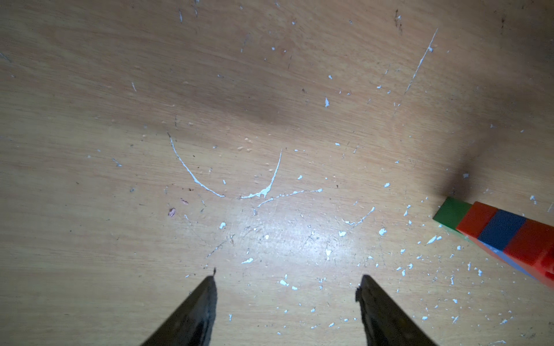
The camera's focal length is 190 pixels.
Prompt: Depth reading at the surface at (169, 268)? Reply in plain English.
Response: The distance from the camera to the surface at (169, 268) comes out to 19.2 centimetres.

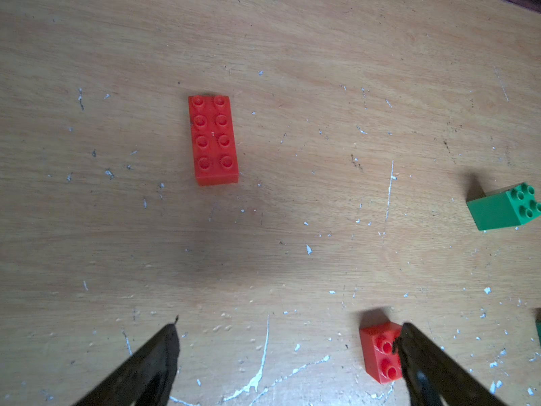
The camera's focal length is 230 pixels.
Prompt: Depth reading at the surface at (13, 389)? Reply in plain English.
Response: The distance from the camera to the surface at (13, 389) comes out to 14.5 centimetres.

